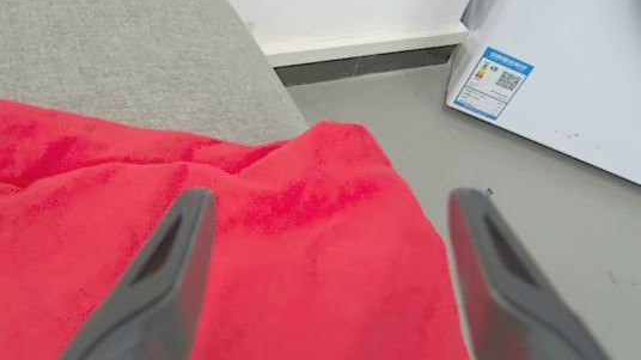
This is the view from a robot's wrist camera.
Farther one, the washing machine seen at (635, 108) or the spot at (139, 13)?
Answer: The washing machine seen at (635, 108).
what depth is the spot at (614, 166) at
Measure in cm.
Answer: 91.5 centimetres.
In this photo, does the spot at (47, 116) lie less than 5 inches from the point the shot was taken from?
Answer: No.
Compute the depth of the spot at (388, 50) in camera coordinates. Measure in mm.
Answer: 891 millimetres.
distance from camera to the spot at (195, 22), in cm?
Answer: 33.5 centimetres.
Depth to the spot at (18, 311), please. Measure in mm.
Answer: 165 millimetres.
